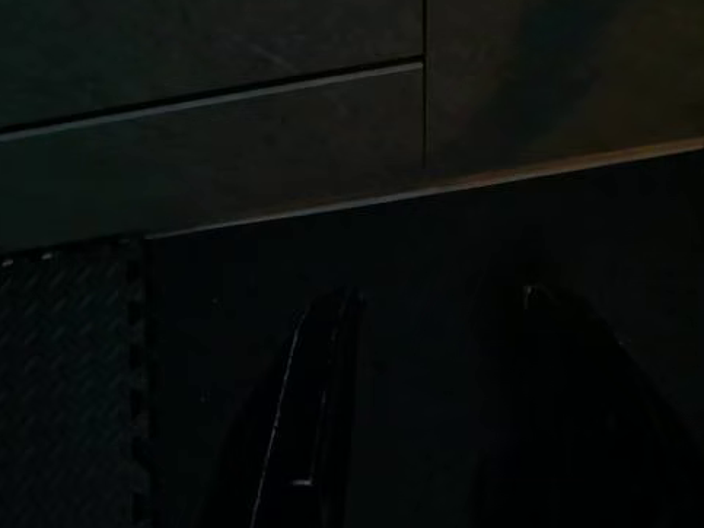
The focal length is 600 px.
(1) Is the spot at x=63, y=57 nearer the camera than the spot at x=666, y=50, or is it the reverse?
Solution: the spot at x=63, y=57
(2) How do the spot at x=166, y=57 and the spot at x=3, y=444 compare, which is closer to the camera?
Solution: the spot at x=166, y=57
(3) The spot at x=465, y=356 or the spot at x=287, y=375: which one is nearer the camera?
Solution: the spot at x=287, y=375
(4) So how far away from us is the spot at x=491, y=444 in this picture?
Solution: 69.9 cm
